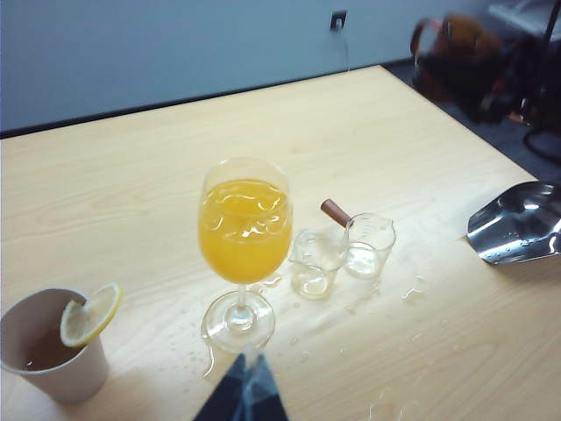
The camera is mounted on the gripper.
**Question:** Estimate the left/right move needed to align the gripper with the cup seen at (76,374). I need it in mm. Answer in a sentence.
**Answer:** To line the gripper up with the cup seen at (76,374), it needs to move 161 mm to the left.

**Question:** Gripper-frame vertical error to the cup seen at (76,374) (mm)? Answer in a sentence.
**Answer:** The tool-frame vertical offset from the gripper line to the cup seen at (76,374) comes out to 190 mm down.

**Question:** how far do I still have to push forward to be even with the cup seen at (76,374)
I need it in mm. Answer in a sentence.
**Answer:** Moving straight along its axis, the tool tip reaches the level of the cup seen at (76,374) after 150 mm.

